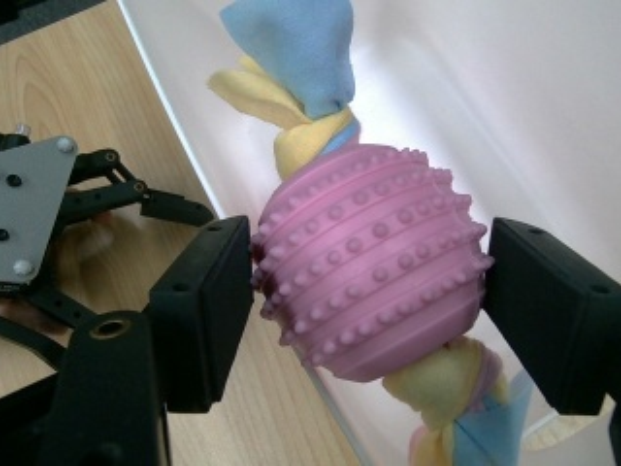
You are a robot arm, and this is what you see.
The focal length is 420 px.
[INFO] the surface at (340, 105) depth (from camera): 10.8 cm
[INFO] more remote of the surface at (501, 420) and the surface at (96, 47): The surface at (96, 47)
[INFO] farther from lens, the surface at (610, 189) or the surface at (92, 346): The surface at (610, 189)
[INFO] the surface at (466, 311) camera distance: 8.5 cm
[INFO] the surface at (565, 298) z distance from camera: 7.0 cm
[INFO] the surface at (466, 311) ↔ the surface at (92, 346) distance: 6.8 cm
